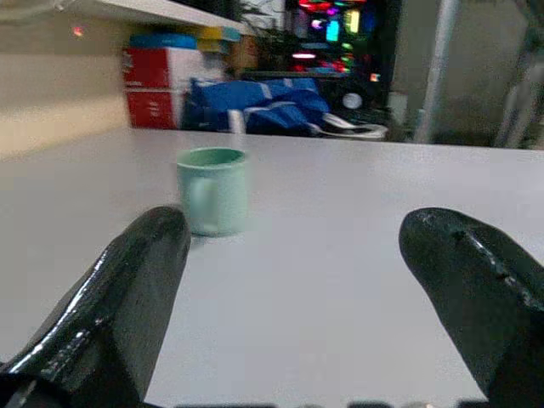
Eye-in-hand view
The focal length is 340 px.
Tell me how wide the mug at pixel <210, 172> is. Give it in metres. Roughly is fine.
0.07 metres.
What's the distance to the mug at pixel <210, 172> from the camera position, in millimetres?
336 millimetres.
